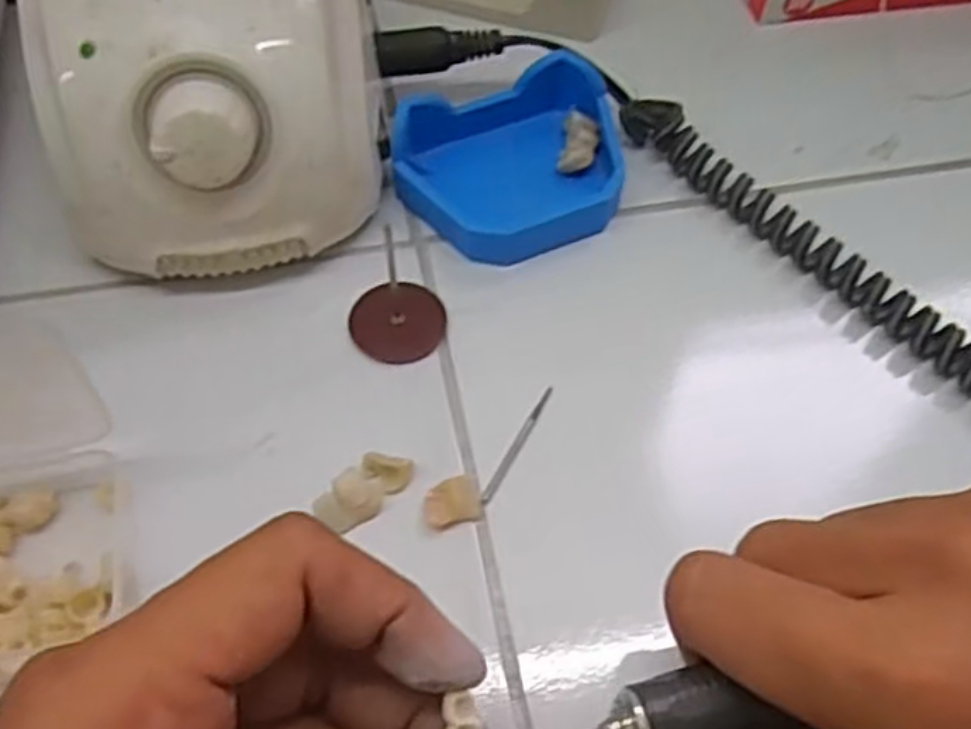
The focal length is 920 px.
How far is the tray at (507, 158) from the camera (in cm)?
31.6
